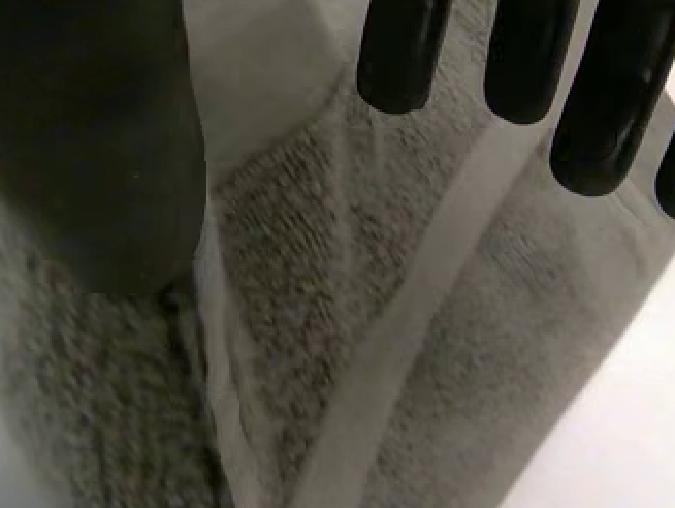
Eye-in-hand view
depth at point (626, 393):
26 centimetres
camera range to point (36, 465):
16 centimetres
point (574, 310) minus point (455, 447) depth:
5 centimetres
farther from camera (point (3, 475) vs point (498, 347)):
point (498, 347)
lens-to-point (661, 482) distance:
25 centimetres
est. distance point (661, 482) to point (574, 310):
6 centimetres
